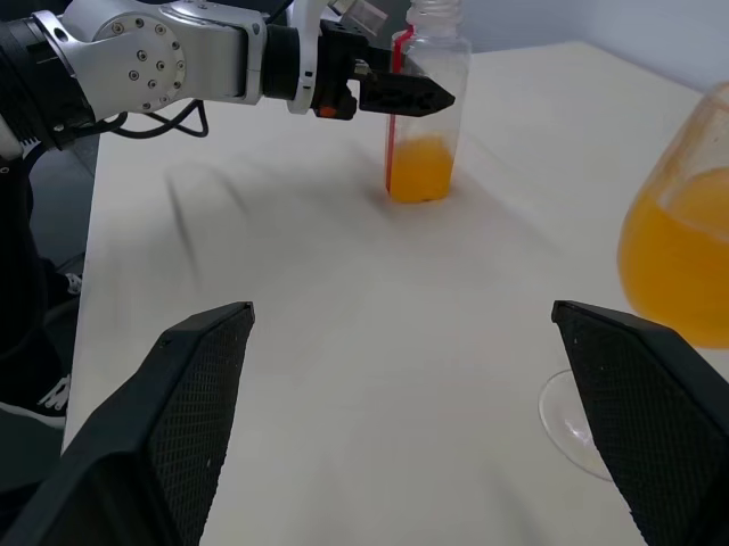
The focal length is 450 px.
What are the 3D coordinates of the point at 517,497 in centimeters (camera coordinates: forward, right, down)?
(21.1, 7.6, 10.7)

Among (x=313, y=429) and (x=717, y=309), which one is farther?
(x=313, y=429)

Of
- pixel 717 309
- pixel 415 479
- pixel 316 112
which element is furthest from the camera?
pixel 316 112

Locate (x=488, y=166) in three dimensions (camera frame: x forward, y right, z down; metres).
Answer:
(0.446, 0.130, -0.107)

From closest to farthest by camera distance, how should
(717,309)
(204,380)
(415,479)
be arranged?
(204,380) < (717,309) < (415,479)

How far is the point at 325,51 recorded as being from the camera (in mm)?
304

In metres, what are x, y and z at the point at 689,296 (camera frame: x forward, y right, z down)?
(0.152, 0.114, 0.008)

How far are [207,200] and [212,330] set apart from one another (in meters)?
0.343

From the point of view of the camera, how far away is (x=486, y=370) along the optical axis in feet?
0.873

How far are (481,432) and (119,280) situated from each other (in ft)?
0.866

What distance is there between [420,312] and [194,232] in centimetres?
19.5

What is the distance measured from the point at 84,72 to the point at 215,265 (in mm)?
145

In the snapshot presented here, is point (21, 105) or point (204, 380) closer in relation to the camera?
point (204, 380)

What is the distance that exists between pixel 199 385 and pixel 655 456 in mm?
73

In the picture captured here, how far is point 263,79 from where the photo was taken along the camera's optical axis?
310 millimetres

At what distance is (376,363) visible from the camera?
0.883 feet

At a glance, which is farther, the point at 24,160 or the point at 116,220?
the point at 116,220

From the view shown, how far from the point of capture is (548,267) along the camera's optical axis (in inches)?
13.23

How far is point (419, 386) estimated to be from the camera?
0.845ft

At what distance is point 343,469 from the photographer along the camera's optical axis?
0.724 feet

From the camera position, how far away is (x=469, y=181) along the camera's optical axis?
1.396 feet

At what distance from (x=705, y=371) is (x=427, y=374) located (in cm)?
20.2

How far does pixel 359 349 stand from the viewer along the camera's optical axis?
277 millimetres
